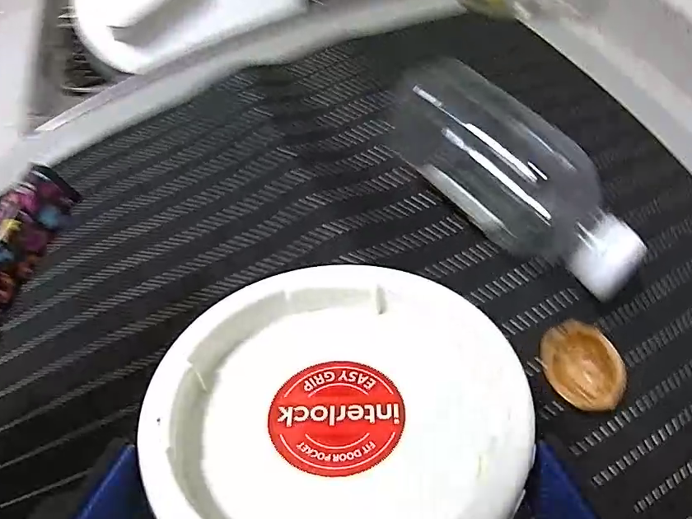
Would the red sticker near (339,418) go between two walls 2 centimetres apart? No.
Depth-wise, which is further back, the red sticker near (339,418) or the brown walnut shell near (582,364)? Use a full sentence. Of the red sticker near (339,418) and the brown walnut shell near (582,364), the more remote from the camera is the brown walnut shell.
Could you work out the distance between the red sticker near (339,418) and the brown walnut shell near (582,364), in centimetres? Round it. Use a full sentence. A straight line from the red sticker near (339,418) to the brown walnut shell near (582,364) would be 12 centimetres long.
